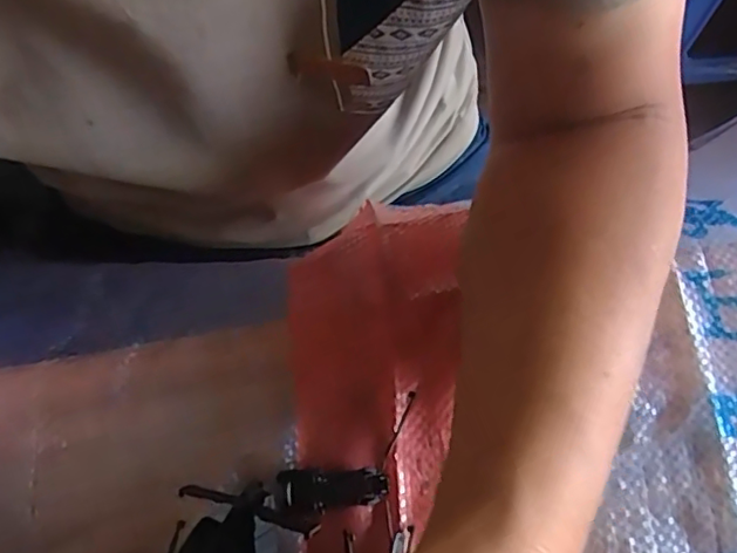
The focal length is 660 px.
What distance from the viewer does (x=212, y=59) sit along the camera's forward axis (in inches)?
10.47

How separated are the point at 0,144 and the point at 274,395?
16.9 cm

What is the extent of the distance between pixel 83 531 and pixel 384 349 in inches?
6.17

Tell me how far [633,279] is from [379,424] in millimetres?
132

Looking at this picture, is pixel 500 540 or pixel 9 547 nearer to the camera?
pixel 500 540

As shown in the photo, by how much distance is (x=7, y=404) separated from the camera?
319 mm

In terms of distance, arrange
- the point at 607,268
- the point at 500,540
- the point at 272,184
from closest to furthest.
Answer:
the point at 500,540, the point at 607,268, the point at 272,184

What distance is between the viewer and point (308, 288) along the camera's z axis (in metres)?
0.329

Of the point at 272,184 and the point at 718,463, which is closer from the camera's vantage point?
the point at 718,463

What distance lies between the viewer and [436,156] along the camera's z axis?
0.489 meters

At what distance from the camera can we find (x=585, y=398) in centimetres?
19.7

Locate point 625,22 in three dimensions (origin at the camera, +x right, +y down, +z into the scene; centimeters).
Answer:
(9.6, -9.5, 24.3)

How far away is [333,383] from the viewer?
30.9cm

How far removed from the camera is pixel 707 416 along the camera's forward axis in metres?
0.293

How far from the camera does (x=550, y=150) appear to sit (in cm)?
26.4

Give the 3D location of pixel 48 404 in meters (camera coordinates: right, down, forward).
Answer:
(-0.150, 0.060, 0.317)

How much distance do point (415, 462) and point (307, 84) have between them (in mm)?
177

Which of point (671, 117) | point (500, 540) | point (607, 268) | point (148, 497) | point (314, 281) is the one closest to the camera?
point (500, 540)

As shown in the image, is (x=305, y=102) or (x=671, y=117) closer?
(x=671, y=117)

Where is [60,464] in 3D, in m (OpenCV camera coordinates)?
(-0.141, 0.087, 0.309)

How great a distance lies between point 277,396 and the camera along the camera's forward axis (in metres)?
0.309

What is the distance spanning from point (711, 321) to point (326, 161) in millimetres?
211

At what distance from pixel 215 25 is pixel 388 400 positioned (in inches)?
6.83
